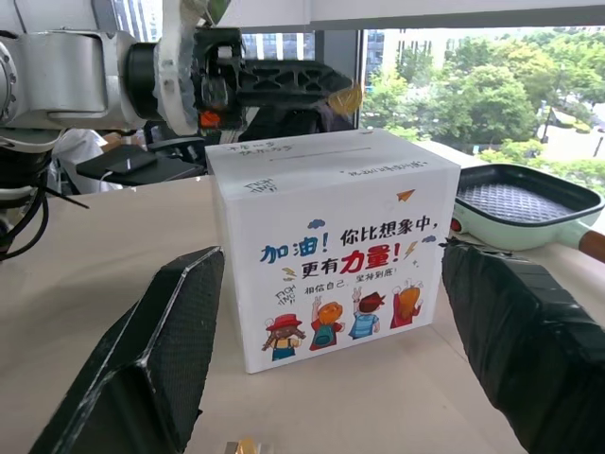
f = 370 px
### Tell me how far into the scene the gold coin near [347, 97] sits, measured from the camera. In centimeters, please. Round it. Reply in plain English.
In this image, the depth of the gold coin near [347, 97] is roughly 27 cm.

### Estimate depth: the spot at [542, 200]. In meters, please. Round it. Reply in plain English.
In camera coordinates, the spot at [542, 200] has a depth of 0.44 m.

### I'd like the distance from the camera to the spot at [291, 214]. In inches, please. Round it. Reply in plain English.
Looking through the camera, the spot at [291, 214] is about 9 in away.

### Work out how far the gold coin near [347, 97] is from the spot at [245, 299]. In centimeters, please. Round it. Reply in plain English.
Measured in 3D, the distance from the gold coin near [347, 97] to the spot at [245, 299] is 16 cm.

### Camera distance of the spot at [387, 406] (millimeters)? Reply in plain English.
Seen from the camera, the spot at [387, 406] lies at a depth of 263 mm.

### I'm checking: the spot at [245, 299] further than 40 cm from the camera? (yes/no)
no

